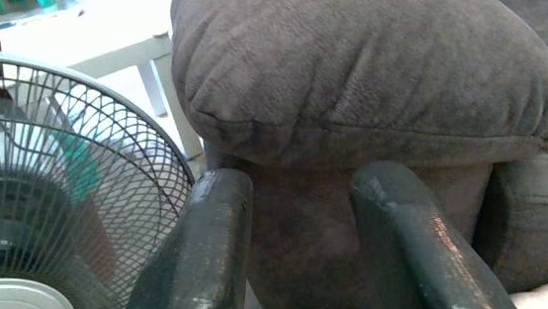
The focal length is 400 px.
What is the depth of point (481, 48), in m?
0.23
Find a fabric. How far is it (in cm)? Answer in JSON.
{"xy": [329, 50], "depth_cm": 20.9}
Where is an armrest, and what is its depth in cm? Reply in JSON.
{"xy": [214, 240], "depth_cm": 6.4}
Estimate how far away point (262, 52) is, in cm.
20.9
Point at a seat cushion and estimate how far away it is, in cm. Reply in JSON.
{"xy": [532, 233], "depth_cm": 34.7}
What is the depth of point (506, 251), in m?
0.36
